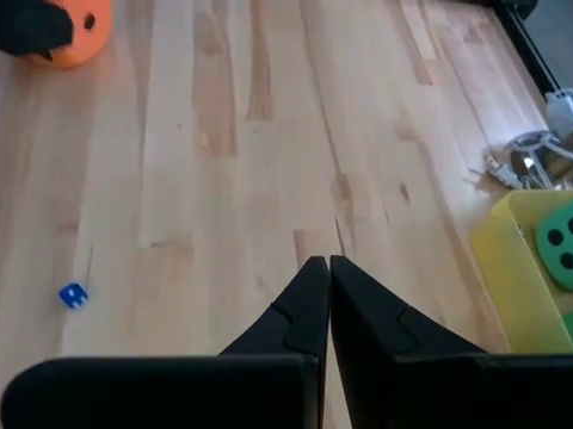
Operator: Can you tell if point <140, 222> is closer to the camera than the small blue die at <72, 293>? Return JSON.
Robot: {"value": false}
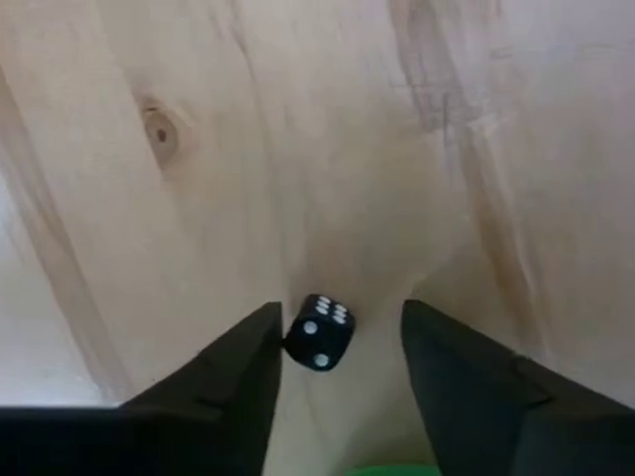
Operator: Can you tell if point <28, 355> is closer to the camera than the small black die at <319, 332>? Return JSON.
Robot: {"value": false}
